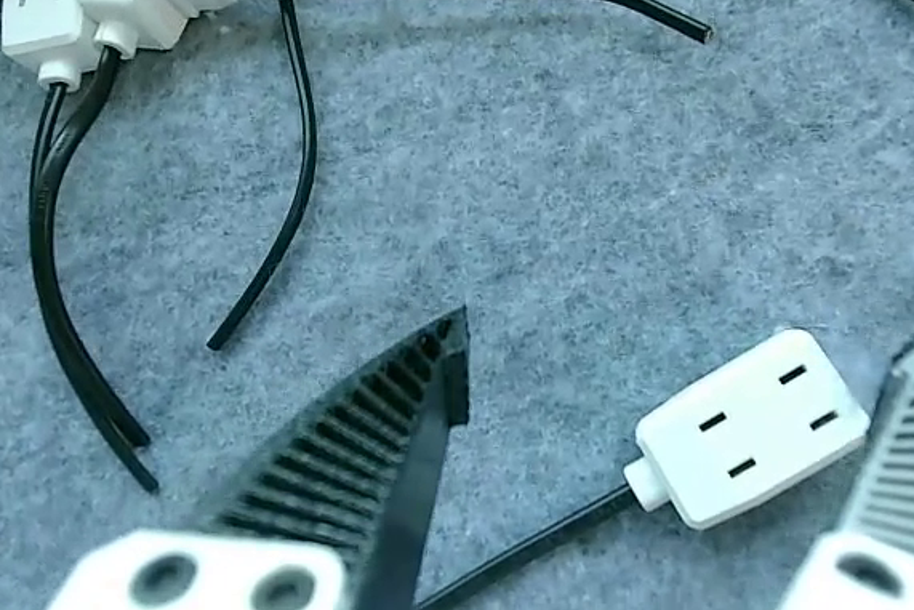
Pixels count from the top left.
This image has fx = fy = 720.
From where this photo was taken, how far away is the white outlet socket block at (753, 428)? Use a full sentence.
The white outlet socket block at (753, 428) appears at a camera distance of 6.6 inches.
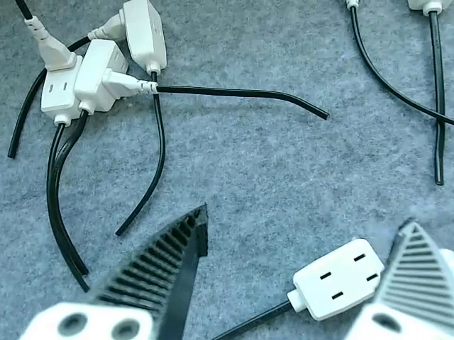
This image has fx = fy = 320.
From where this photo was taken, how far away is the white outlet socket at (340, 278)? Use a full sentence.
The white outlet socket at (340, 278) appears at a camera distance of 7.1 inches.
